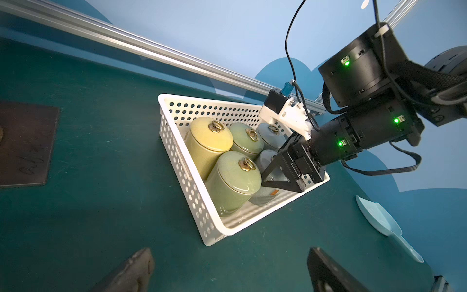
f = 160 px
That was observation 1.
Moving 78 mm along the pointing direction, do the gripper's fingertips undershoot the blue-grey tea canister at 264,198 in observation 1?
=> Yep
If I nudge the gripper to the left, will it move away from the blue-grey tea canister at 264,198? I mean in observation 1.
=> Yep
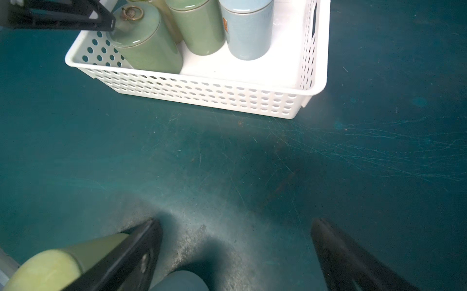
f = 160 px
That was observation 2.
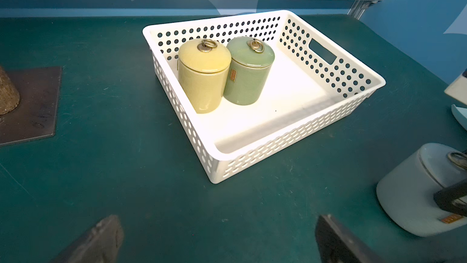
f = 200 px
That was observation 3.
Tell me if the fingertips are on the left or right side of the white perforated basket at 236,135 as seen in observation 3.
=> Left
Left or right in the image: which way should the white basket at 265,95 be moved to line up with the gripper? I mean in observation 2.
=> Left
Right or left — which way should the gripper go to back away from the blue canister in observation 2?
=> Left
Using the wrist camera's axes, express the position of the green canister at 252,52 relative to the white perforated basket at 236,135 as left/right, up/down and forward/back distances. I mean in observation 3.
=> Right 23 mm, up 117 mm, back 9 mm
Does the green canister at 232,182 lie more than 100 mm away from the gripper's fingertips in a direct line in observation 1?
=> Yep
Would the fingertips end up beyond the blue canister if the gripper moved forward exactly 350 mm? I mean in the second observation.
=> Yep
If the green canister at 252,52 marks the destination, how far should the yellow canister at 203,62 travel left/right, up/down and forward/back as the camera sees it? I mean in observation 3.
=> Right 71 mm, up 19 mm, forward 30 mm
